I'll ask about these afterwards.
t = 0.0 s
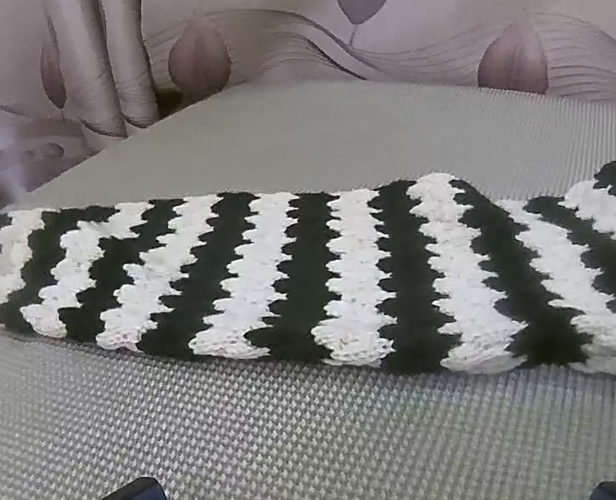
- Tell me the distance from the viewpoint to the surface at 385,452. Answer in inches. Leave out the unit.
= 6.8
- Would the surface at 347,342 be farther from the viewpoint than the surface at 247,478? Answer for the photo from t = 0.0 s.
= Yes.
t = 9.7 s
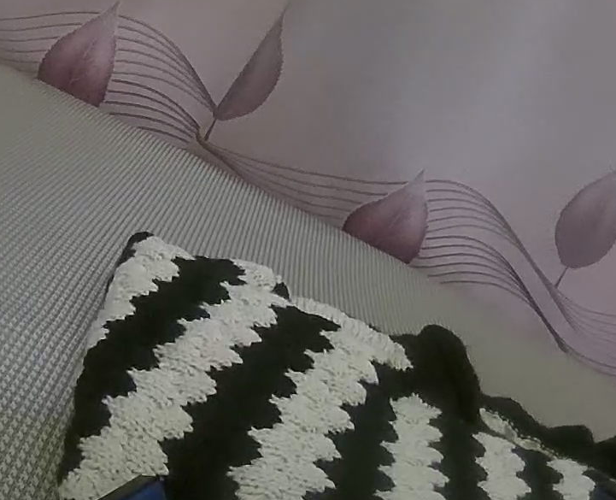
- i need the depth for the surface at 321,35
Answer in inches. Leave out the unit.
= 15.1
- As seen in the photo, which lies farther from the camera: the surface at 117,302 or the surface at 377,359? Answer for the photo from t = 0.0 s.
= surface at 117,302
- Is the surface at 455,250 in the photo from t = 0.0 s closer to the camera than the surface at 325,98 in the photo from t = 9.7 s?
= Yes.
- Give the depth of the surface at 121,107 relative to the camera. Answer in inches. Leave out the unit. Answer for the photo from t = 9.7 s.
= 16.9
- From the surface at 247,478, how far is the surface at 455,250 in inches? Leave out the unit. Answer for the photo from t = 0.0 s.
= 4.8
